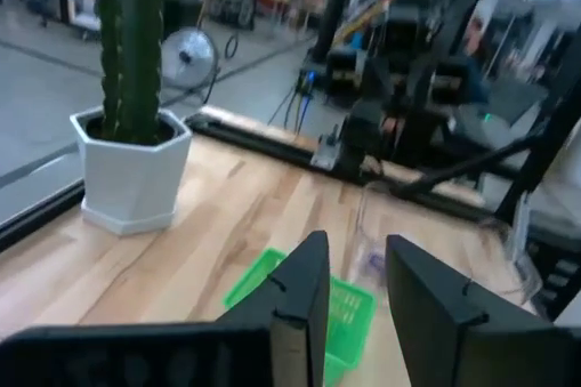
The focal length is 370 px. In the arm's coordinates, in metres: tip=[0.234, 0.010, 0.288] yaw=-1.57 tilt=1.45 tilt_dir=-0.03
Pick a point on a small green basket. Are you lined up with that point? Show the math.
Small green basket: at (352, 308)
Spot straight below the gripper: below the image
Gap right in the image ≈ 0.096 m
Gap up in the image ≈ 0.260 m
Image right, in the arm's axes = (cos(yaw), sin(yaw)) = (cos(-1.57), sin(-1.57)) = (0.001, -1.000)
Image up, in the arm's axes = (-sin(yaw), cos(yaw)) = (1.000, 0.001)
Move = gap right × image right + gap up × image up = 0.096 × (0.001, -1.000) + 0.260 × (1.000, 0.001) = (0.260, -0.096) m
New position = tip + move = (0.234, 0.010) + (0.260, -0.096) = (0.494, -0.086) m
Distance to move = √(0.260² + (-0.096)²) = 0.277 m
Lined up (within 0.02 m)? 0.277 ≥ 0.02, so no
